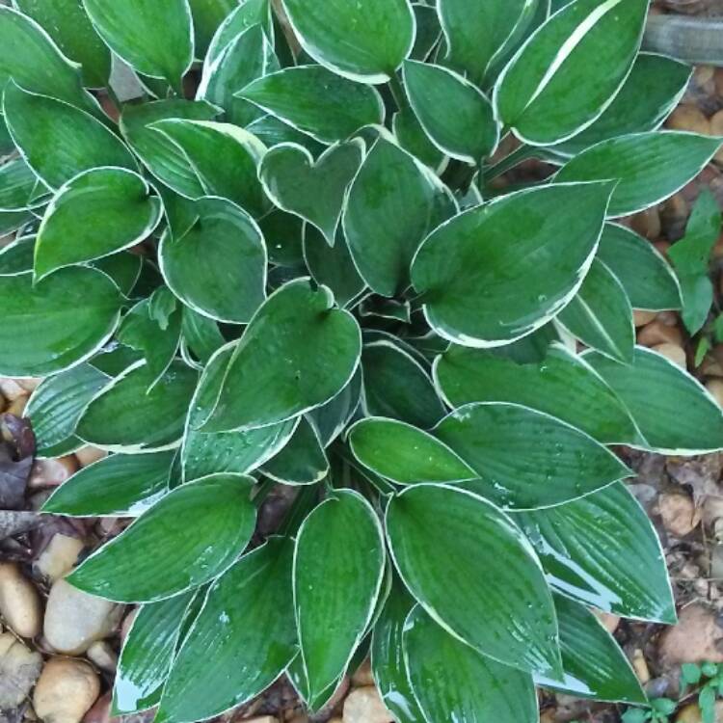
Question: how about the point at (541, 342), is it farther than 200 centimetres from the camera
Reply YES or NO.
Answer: NO

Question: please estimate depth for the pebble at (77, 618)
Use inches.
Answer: Roughly 34.9 inches

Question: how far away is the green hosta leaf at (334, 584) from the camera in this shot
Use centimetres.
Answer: Roughly 77.0 centimetres

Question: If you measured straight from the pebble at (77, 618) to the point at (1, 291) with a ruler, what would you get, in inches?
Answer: Roughly 8.6 inches

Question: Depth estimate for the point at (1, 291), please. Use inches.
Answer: Roughly 31.7 inches

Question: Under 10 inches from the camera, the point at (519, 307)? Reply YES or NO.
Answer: NO

